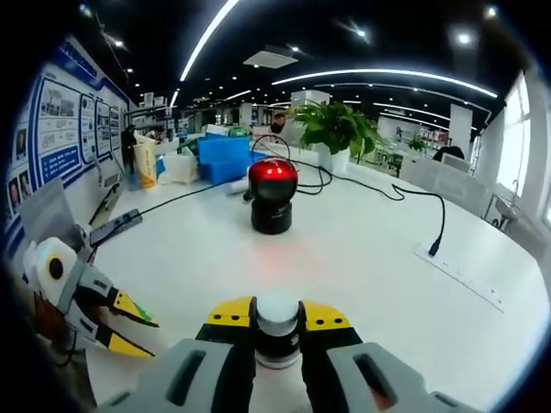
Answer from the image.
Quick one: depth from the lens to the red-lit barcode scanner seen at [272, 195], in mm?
310
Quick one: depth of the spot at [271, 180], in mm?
299
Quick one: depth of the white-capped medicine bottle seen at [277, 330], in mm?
87
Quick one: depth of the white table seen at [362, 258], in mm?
289
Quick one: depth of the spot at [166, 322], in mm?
160
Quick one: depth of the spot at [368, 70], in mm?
2647
